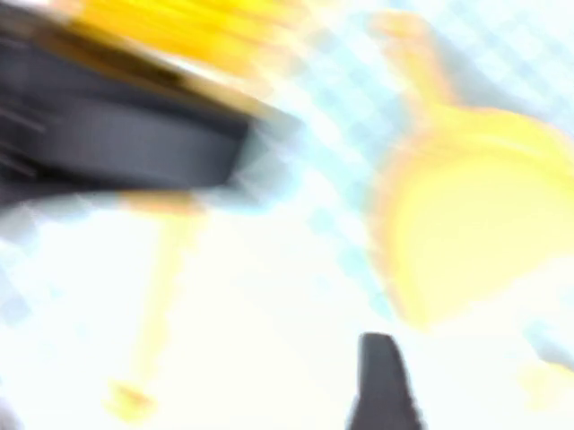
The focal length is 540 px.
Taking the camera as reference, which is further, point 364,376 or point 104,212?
point 104,212

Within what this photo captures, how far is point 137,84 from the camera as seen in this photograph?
14.3 centimetres

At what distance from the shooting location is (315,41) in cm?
51.3

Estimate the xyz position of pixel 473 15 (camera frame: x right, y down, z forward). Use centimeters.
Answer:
(17.8, -20.1, 52.0)

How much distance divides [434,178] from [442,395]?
18.3 cm

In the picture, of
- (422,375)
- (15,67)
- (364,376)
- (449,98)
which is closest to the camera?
(364,376)

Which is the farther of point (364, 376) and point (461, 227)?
point (461, 227)

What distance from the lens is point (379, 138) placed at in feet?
1.615

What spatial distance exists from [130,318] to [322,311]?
0.157 metres

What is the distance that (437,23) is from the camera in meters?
0.516

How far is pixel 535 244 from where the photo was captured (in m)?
0.467

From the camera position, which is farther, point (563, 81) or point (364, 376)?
point (563, 81)

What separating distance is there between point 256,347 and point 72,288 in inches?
6.26

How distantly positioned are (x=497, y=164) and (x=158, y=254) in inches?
12.07

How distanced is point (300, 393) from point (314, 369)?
22 mm

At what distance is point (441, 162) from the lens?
48.6 cm

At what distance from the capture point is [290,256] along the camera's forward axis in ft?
1.517

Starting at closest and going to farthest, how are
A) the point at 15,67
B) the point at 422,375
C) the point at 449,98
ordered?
1. the point at 15,67
2. the point at 422,375
3. the point at 449,98

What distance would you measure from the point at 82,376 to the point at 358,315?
22.5 centimetres

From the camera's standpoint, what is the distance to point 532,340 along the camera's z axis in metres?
0.446

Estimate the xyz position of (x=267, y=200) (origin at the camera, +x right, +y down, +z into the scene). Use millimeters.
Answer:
(-16, -24, 476)

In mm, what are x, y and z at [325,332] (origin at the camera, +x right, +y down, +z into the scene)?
(32, 87, 445)

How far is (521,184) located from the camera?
480 mm
